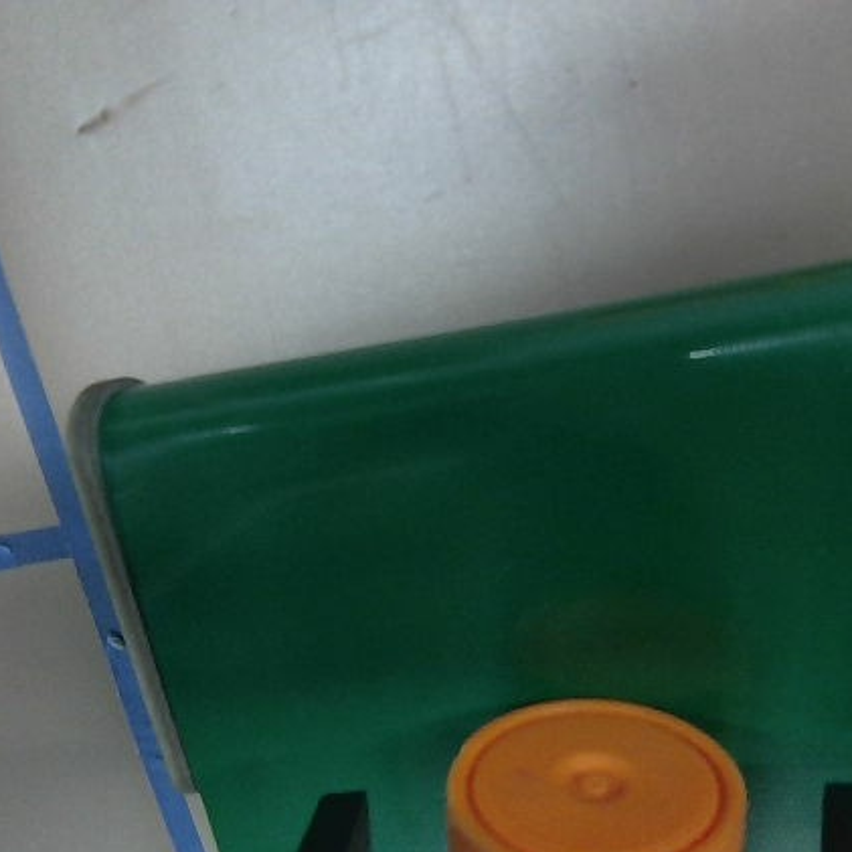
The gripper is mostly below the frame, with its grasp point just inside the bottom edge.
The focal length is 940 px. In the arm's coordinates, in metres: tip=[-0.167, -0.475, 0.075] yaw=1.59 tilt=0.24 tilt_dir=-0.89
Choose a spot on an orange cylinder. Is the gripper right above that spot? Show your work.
Orange cylinder: pixel (595, 810)
Spot straight below the gripper: (590, 825)
Gap right in the image ~ 0.002 m
Gap up in the image ~ 0.013 m
Image right, in the arm's axes = (cos(yaw), sin(yaw)) = (cos(1.59), sin(1.59)) = (-0.019, 1.000)
Image up, in the arm's axes = (-sin(yaw), cos(yaw)) = (-1.000, -0.019)
Move = gap right * image right + gap up * image up = 0.002 * (-0.019, 1.000) + 0.013 * (-1.000, -0.019) = (-0.013, 0.002) m
Goal = tip + move = (-0.167, -0.475) + (-0.013, 0.002) = (-0.180, -0.473) m
Length of the move = sqrt((-0.013)**2 + 0.002**2) = 0.013 m
Lined up (within 0.02 m)? 0.013 < 0.02, so yes
